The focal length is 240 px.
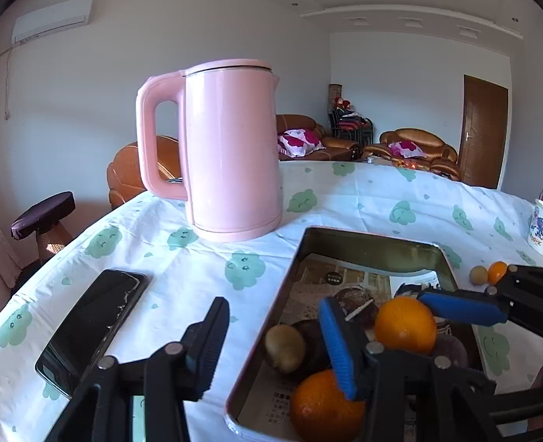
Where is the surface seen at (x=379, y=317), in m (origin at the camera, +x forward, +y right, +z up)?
(0.111, 0.058, -0.051)

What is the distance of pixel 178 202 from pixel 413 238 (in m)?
0.38

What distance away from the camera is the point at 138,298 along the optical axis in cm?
20.4

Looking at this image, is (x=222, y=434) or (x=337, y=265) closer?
(x=222, y=434)

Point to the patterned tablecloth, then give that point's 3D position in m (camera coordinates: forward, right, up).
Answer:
(203, 256), at (0.270, -0.081, -0.041)

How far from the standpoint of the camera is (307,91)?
362.1 cm

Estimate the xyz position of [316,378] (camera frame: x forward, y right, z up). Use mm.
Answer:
(102, 23, -81)

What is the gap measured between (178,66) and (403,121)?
11.922ft

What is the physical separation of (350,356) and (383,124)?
458.2 centimetres

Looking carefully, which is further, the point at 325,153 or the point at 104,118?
the point at 325,153

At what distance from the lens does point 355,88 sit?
12.517 feet

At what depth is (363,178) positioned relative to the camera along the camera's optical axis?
0.41m

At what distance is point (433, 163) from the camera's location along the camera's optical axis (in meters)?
2.71

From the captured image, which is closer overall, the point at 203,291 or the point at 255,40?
the point at 203,291

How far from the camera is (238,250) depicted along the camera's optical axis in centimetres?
28.1

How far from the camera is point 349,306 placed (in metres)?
0.17

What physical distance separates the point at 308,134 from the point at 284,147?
0.73 meters

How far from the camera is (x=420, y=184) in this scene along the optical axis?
15.35 inches
